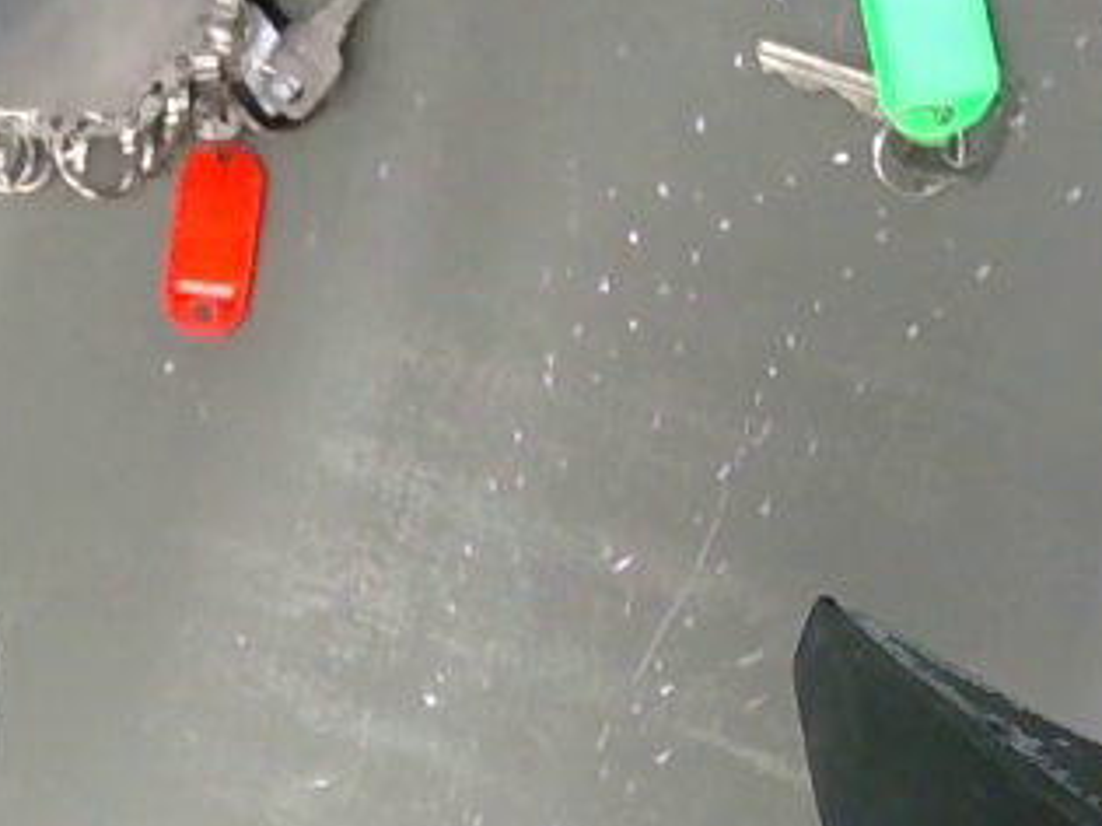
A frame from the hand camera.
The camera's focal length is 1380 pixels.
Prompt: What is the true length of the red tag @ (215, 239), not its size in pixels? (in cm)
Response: Approximately 4.9 cm

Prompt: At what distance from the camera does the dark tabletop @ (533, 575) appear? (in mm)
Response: Approximately 306 mm

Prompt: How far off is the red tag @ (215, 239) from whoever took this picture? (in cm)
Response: Approximately 34.6 cm

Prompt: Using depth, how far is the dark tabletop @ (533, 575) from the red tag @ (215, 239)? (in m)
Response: Approximately 0.118 m

